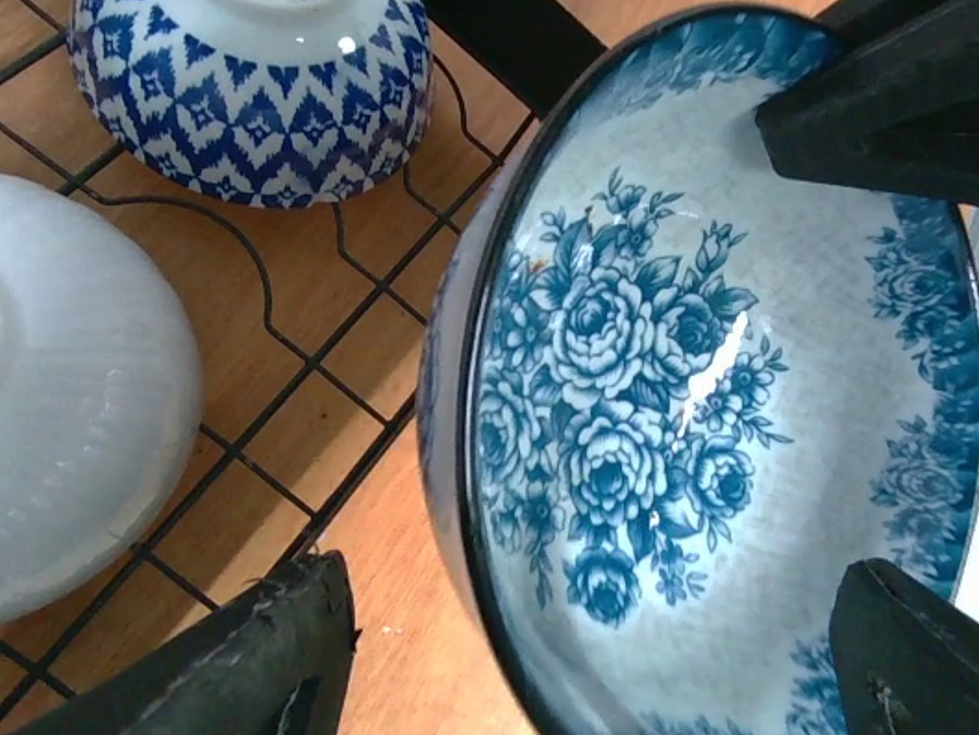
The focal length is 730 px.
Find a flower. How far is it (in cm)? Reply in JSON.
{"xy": [602, 582], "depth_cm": 13.3}
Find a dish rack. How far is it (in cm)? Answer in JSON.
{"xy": [426, 215], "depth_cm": 28.6}
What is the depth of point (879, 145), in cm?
12.0
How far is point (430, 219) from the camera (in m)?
0.29
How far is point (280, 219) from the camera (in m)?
0.26
